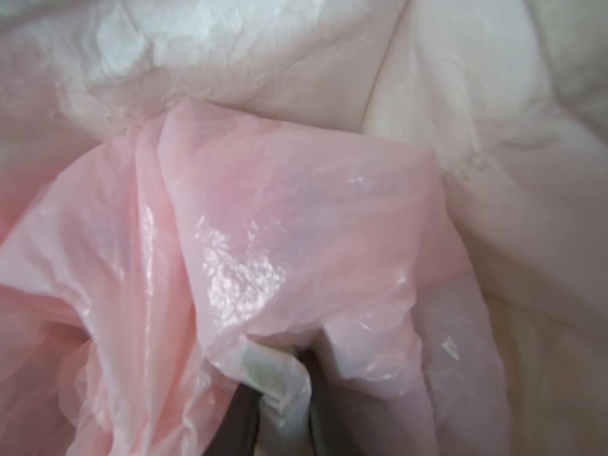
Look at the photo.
The point at 108,270 appears at a camera distance of 7.3 cm.
The camera is separated from the point at 86,99 by 7.4 cm.
Seen from the camera, the point at 157,34 lies at a depth of 6.7 cm.
The distance between the camera and the point at 54,211 comes out to 7.1 cm.
